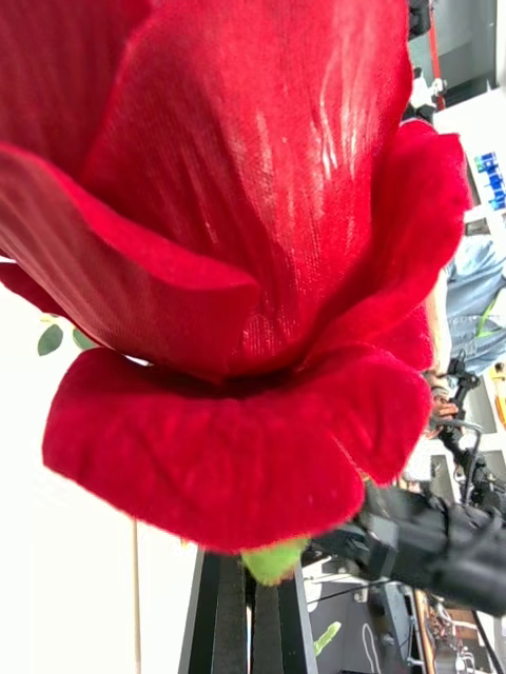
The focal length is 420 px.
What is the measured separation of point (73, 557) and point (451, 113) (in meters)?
6.95

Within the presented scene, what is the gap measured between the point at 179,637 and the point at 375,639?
4.02 meters

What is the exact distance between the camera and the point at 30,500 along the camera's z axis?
1.455 feet

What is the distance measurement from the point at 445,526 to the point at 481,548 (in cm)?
3.1

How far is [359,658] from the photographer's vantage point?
3.21m

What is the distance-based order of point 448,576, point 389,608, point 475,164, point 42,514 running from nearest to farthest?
point 448,576 < point 42,514 < point 389,608 < point 475,164

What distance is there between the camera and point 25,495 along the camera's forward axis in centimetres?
44.0

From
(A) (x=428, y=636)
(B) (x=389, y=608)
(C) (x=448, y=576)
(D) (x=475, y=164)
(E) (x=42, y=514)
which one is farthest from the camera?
(D) (x=475, y=164)

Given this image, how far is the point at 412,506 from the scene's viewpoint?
1.239 ft

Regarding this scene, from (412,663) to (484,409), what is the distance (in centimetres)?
276.6

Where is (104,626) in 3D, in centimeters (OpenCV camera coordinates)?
(-17.5, 34.7, 49.0)

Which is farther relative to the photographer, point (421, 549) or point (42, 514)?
point (42, 514)

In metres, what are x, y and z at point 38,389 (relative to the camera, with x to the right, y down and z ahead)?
(-0.249, 0.061, 0.483)

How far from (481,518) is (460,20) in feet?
23.21

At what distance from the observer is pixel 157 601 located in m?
0.55

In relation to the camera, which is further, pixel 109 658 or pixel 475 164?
pixel 475 164

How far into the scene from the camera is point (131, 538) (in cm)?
55.3

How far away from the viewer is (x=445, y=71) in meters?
5.76

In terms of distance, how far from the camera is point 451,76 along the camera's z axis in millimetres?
5769

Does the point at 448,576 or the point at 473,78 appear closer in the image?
the point at 448,576

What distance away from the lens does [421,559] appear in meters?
0.35

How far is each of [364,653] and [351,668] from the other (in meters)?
0.38

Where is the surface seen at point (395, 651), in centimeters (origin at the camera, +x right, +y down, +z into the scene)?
(134.8, 292.8, 379.7)
